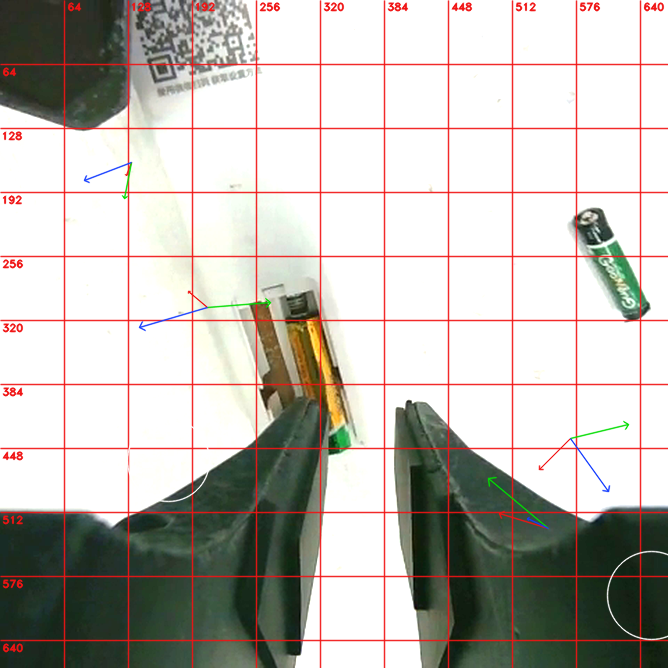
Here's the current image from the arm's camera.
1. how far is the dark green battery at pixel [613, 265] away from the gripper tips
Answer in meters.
0.104 m
